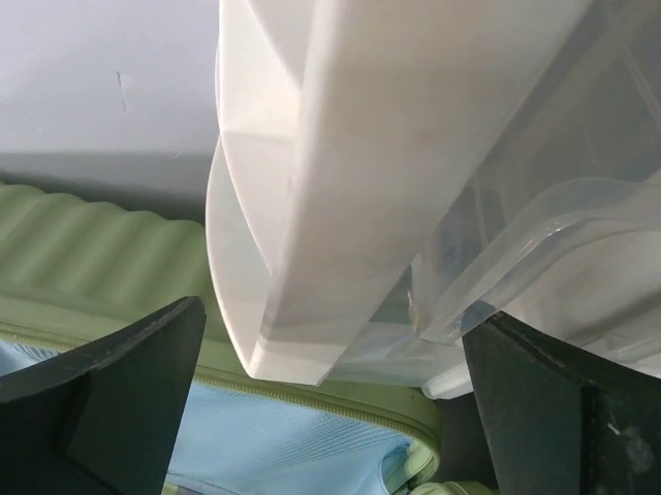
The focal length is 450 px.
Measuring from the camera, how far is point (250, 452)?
37.9 cm

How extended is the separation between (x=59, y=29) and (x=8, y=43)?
0.033 metres

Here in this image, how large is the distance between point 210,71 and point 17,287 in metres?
0.153

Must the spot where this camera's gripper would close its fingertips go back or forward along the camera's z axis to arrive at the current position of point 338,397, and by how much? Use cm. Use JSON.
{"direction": "forward", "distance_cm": 6.1}

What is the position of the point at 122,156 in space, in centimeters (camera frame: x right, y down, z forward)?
(-13.3, -5.9, 28.9)

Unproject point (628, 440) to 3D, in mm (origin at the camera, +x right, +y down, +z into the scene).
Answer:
(43, 28, 63)

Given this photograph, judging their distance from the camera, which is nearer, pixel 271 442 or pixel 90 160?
pixel 90 160

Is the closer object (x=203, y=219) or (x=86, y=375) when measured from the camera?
(x=86, y=375)

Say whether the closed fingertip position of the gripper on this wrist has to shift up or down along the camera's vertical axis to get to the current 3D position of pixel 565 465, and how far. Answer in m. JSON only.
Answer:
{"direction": "down", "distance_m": 0.021}

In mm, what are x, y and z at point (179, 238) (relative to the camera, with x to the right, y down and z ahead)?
(-92, -5, 274)

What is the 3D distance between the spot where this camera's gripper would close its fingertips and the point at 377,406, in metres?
0.087

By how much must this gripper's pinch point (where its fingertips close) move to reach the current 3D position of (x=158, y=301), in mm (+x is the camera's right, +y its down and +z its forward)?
(-90, 9, 87)

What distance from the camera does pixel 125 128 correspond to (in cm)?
27.4

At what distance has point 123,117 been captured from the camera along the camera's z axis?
0.881ft

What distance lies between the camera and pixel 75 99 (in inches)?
10.34

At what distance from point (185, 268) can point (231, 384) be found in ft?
0.256

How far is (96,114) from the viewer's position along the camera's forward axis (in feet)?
0.882

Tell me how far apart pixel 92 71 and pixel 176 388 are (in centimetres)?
20.6

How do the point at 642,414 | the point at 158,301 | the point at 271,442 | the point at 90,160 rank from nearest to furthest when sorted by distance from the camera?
the point at 642,414 → the point at 158,301 → the point at 90,160 → the point at 271,442

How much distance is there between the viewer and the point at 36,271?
244 mm

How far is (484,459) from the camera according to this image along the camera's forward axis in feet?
0.668

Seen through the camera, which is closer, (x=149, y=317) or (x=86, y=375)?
(x=86, y=375)

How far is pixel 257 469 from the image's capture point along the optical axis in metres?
0.412

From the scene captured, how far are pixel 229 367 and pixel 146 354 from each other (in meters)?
0.113

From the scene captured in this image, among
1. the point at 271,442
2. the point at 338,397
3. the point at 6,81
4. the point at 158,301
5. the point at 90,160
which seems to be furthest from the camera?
the point at 271,442

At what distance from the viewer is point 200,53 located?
236 mm
